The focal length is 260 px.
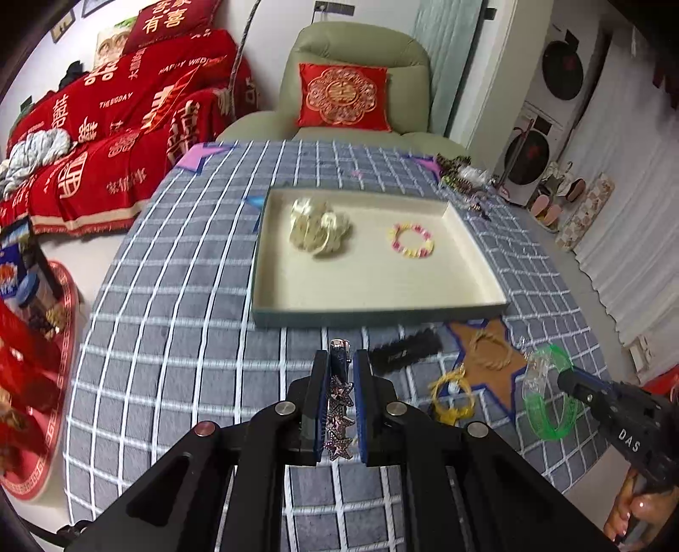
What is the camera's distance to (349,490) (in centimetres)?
16.6

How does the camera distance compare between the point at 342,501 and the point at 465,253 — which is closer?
the point at 342,501

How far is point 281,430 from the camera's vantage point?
6.4 centimetres

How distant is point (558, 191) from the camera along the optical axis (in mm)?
1529

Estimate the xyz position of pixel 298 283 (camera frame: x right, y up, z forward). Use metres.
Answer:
(-0.048, 0.008, 0.283)

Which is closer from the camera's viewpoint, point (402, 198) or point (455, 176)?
point (402, 198)

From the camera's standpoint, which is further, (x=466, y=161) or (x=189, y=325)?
(x=466, y=161)

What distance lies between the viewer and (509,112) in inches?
37.19

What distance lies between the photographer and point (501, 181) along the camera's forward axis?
1.442 meters

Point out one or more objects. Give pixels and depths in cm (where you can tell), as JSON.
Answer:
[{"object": "star clip", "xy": [339, 407], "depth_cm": 11.8}, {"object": "table", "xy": [169, 297], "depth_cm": 24.6}, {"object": "black comb", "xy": [403, 350], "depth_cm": 24.8}, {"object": "tray", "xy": [374, 316], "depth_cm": 24.5}, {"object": "bead bracelet", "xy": [411, 240]}, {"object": "cream bow", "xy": [318, 229], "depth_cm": 29.5}]

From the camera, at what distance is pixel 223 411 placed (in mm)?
190

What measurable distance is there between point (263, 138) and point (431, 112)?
0.985 meters

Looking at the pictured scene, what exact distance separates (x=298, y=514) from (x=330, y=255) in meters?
0.275

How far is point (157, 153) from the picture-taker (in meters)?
0.767

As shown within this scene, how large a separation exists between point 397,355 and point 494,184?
1.760 meters

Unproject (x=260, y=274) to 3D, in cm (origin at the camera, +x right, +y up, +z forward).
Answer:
(-8.5, 1.7, 26.2)

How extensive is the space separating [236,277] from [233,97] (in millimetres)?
1240

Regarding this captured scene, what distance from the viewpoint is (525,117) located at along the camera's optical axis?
1.104 metres
